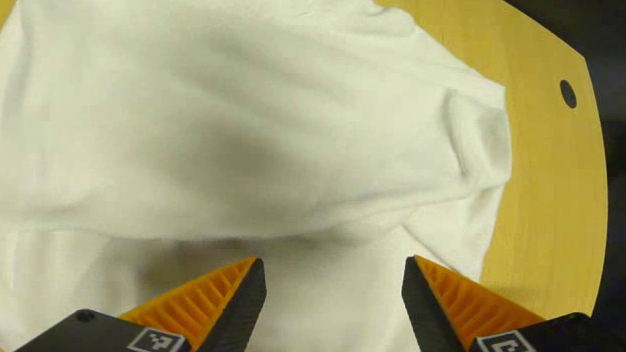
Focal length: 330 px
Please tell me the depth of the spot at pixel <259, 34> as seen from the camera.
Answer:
Approx. 9.7 in.
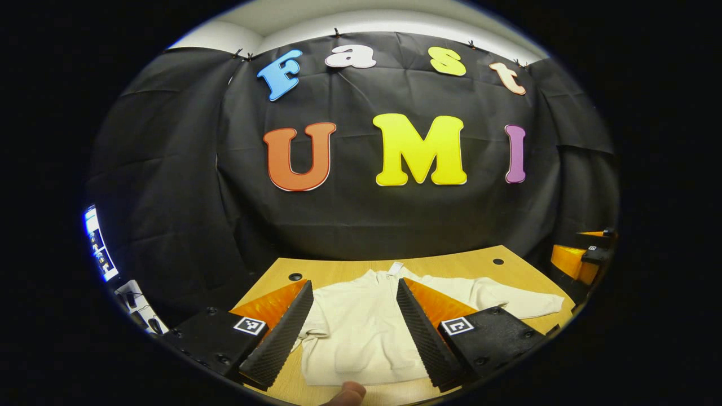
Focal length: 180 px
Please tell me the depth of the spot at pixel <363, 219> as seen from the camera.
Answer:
Approx. 26.2 in.
